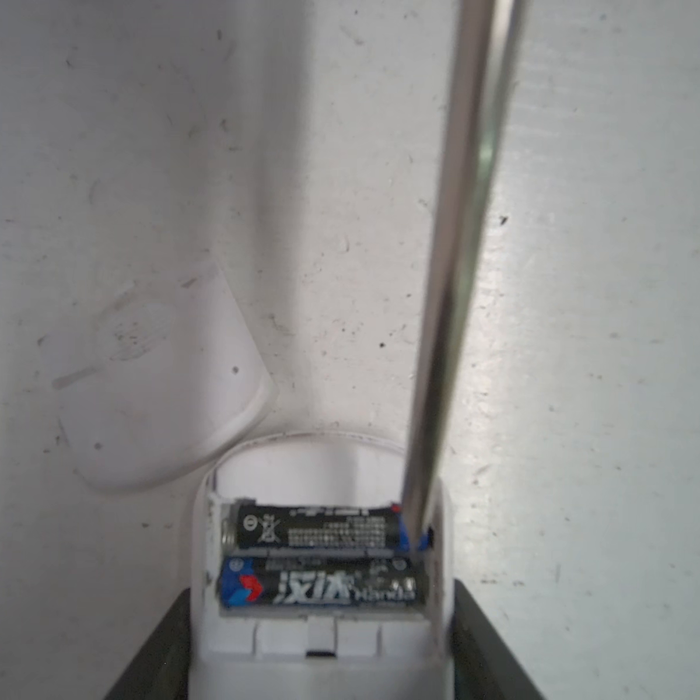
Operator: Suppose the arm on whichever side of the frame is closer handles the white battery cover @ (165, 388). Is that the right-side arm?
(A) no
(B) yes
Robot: A
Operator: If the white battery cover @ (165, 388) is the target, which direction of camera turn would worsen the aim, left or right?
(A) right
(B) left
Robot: A
